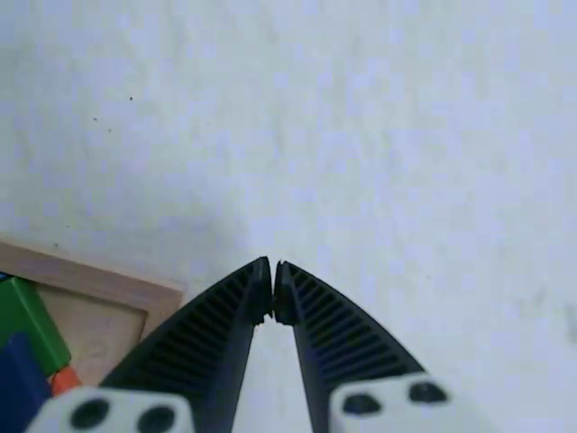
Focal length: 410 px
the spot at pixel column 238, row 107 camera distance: 15.2 cm
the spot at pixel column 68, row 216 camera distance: 14.7 cm
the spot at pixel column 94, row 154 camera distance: 14.7 cm
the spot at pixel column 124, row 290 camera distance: 14.3 cm
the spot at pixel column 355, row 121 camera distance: 15.6 cm
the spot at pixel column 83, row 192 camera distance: 14.8 cm
